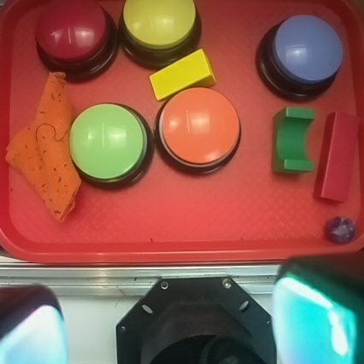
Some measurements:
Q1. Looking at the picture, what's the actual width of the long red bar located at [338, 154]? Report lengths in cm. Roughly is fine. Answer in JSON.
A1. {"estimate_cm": 3}

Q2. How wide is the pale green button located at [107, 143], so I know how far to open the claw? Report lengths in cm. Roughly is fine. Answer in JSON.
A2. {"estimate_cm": 7}

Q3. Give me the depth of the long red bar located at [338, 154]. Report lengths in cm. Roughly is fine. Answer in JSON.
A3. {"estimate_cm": 28}

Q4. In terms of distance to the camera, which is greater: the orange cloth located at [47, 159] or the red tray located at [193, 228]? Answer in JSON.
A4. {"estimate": "red tray"}

